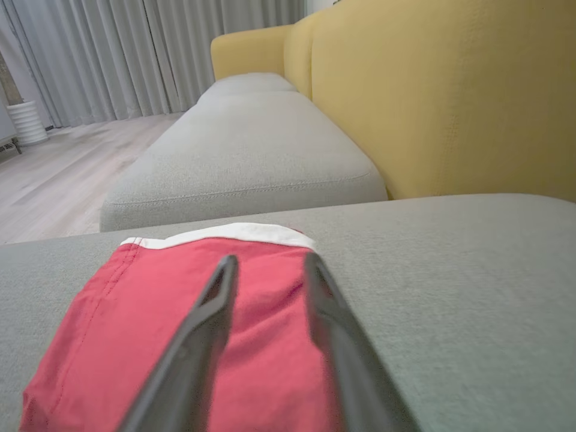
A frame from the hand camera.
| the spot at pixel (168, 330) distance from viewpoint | 16.2 cm |
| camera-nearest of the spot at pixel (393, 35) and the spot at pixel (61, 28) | The spot at pixel (393, 35) |
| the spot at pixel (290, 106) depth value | 103.2 cm |
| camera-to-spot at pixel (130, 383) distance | 14.0 cm |
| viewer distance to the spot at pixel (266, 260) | 21.3 cm |
